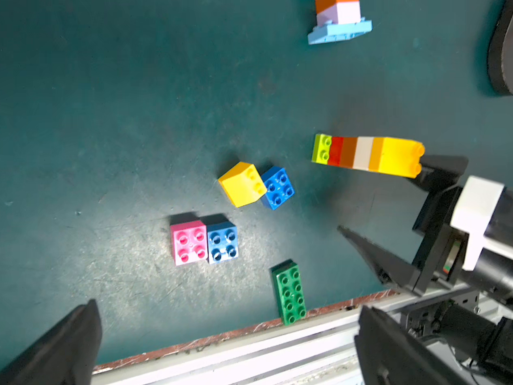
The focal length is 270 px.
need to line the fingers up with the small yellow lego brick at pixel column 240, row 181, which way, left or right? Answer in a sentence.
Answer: To line up with the small yellow lego brick at pixel column 240, row 181, the gripper must shift right.
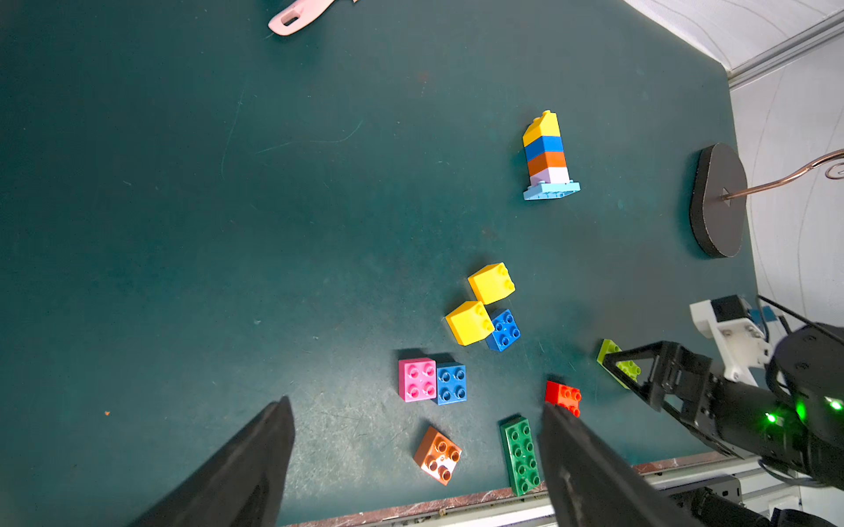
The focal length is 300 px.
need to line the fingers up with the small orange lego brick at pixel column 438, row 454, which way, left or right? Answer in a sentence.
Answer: To line up with the small orange lego brick at pixel column 438, row 454, the gripper must shift right.
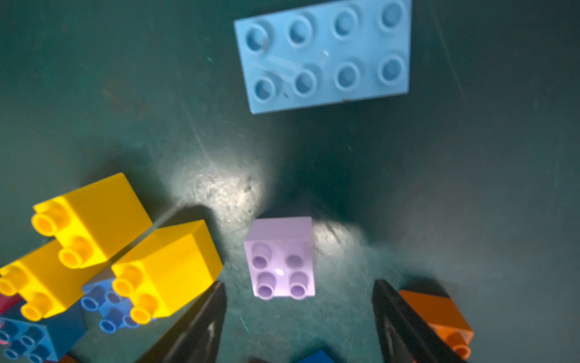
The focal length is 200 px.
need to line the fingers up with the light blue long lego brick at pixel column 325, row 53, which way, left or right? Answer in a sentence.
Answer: To line up with the light blue long lego brick at pixel column 325, row 53, the gripper must shift right.
